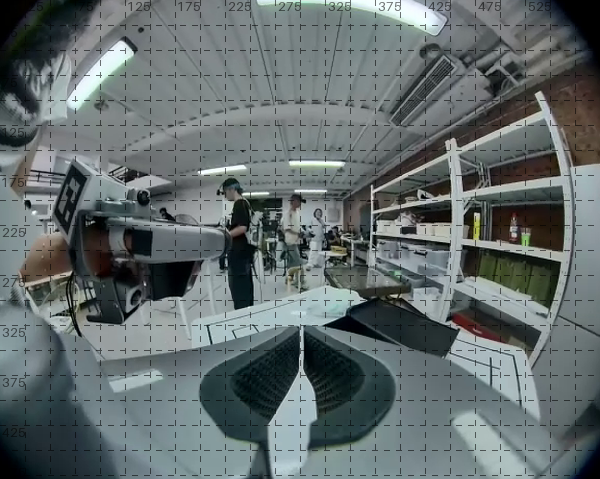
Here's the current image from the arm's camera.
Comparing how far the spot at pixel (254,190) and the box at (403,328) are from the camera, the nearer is the box at (403,328).
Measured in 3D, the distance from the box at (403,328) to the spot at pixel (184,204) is 6.0 m.
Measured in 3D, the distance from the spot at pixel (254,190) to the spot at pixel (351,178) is 3.4 m.
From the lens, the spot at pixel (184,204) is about 4.4 m away.
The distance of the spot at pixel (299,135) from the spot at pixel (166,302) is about 3.7 m.
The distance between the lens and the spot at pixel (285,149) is 3.3 m.
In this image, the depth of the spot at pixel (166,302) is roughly 1.8 m.
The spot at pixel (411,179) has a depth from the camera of 2.0 m.
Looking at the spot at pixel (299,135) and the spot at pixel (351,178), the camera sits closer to the spot at pixel (299,135).
